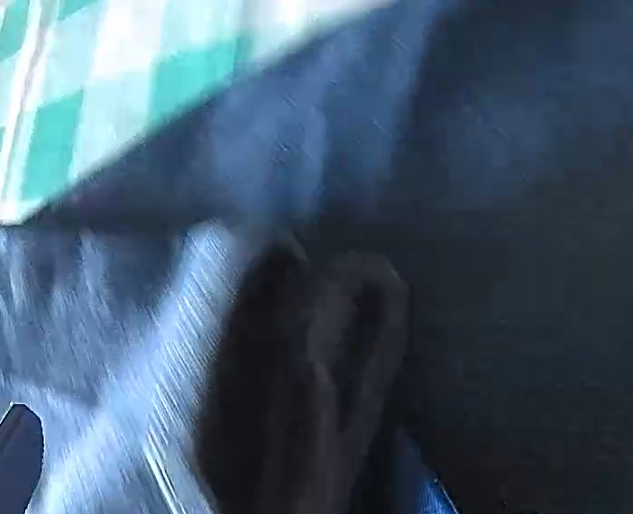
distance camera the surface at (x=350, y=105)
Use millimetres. 140 millimetres
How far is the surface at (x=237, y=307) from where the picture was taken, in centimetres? 11.4 centimetres
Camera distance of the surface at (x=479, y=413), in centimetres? 11.5 centimetres
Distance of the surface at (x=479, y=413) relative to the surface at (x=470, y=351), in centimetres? 1.4 centimetres
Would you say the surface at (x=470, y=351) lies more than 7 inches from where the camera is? no
